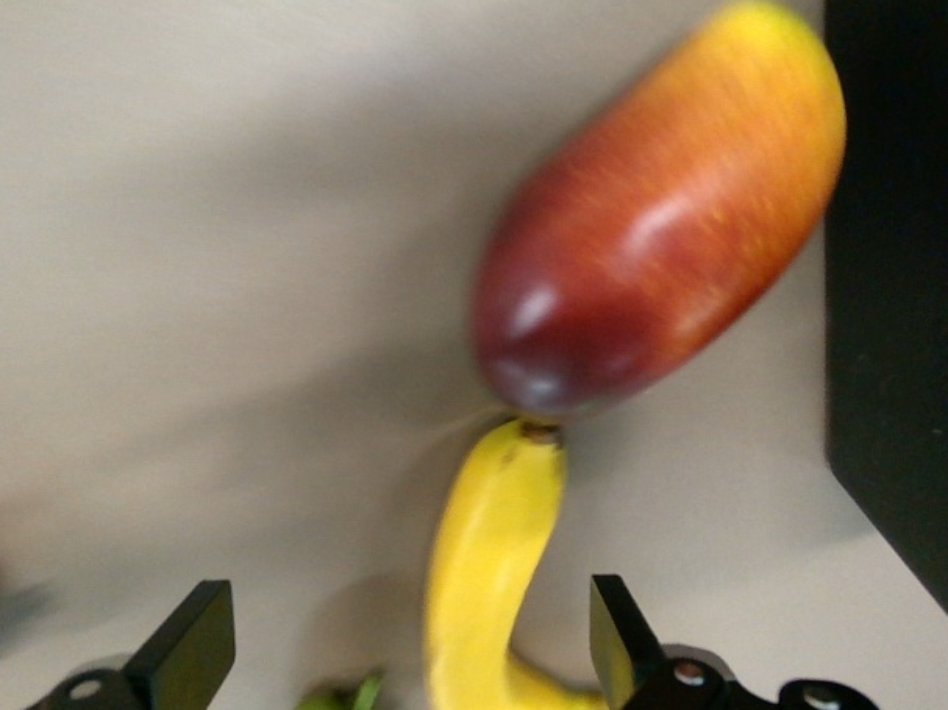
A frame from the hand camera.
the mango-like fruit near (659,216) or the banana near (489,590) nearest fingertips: The banana.
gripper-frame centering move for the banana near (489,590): Right by 0.9 inches and down by 0.9 inches.
